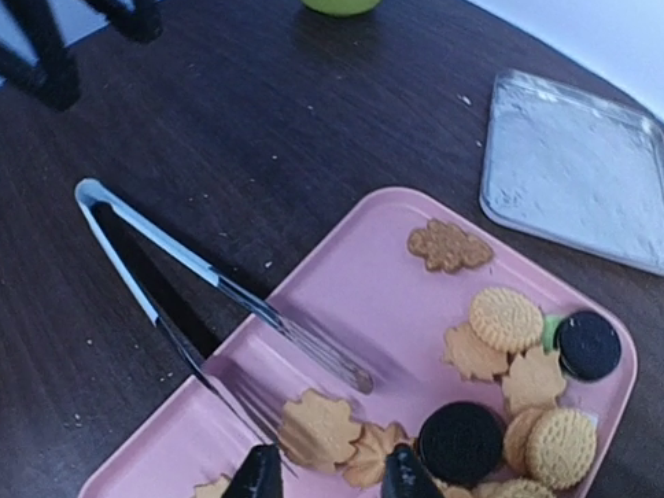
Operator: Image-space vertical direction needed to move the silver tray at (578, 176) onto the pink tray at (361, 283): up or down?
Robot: down
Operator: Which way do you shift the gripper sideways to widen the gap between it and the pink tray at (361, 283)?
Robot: left
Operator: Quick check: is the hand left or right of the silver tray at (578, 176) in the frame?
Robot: left
